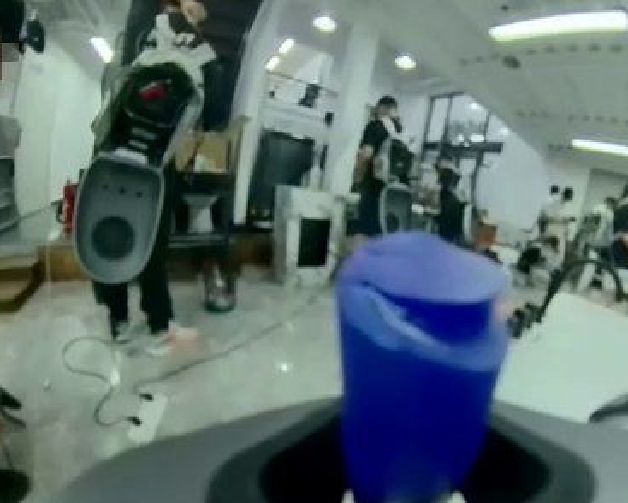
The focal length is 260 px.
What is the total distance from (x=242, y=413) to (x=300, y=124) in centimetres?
767.3

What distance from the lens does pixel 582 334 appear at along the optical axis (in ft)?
1.727

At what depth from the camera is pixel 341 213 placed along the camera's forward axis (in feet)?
7.048

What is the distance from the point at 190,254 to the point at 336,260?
121.7 cm

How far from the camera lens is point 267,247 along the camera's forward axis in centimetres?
242.0

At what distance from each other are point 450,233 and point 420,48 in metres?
2.256

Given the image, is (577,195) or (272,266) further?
(577,195)

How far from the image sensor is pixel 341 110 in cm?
234.1

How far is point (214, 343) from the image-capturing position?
4.511 ft

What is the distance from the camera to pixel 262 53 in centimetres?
218.7

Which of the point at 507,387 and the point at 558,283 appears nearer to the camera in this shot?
the point at 507,387

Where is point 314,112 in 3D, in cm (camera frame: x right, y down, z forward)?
(-16.5, -411.6, 737.6)

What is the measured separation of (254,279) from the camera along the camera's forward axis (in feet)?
7.155

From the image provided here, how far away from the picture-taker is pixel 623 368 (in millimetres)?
341

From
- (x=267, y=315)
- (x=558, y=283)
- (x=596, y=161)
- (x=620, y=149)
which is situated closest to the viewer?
(x=558, y=283)

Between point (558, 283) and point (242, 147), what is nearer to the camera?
point (558, 283)

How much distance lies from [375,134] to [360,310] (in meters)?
2.154

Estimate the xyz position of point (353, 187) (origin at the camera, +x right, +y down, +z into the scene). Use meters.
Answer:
(0.373, -0.646, 2.546)

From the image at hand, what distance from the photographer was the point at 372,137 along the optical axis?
1.958 meters

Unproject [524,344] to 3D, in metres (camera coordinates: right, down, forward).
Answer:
(0.536, 0.249, 0.497)

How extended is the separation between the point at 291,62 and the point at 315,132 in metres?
2.081

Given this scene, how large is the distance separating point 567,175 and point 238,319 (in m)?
6.754

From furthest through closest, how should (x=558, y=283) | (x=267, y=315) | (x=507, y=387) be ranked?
(x=267, y=315) → (x=558, y=283) → (x=507, y=387)
